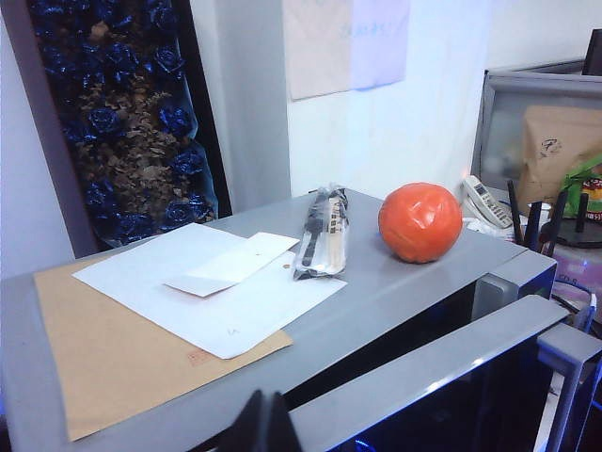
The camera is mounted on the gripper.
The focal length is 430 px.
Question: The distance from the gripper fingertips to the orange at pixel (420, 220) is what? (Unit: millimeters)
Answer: 300 mm

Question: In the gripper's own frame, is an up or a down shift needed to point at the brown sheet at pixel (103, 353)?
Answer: Down

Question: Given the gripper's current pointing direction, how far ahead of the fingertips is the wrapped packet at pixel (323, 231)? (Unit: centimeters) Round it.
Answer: 33 cm

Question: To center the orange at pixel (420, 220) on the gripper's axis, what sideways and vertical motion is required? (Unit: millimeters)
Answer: Right: 104 mm, down: 96 mm

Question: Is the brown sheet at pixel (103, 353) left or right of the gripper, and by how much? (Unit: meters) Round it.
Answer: Left: 0.13 m

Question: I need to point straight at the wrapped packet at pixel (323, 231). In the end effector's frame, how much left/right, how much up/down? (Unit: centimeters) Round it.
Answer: Right: 2 cm, down: 15 cm

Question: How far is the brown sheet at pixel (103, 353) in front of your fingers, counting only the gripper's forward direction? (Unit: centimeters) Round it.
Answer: 15 cm

